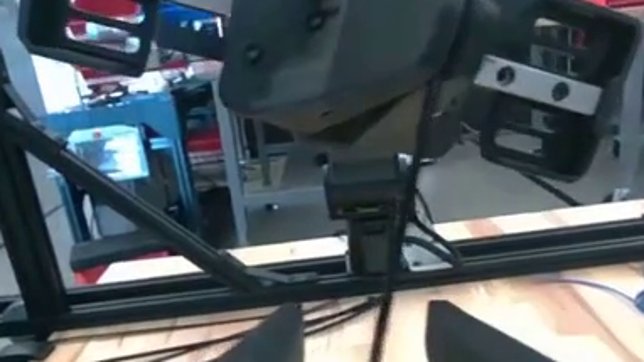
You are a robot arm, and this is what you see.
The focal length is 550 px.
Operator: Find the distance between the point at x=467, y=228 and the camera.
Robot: 72.1 centimetres
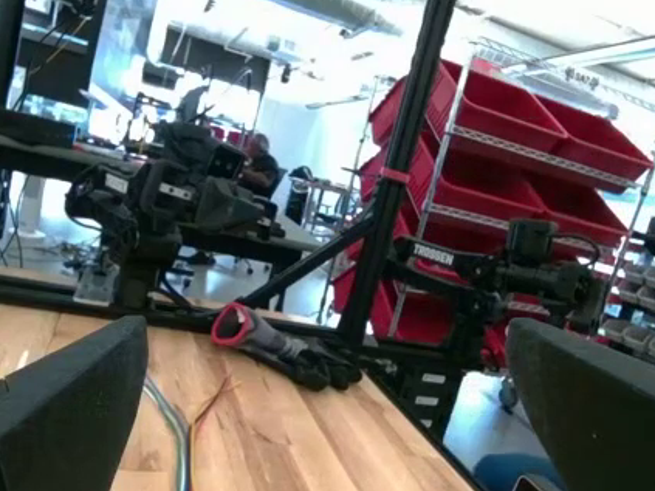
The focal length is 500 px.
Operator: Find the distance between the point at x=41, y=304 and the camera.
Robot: 63.2 centimetres
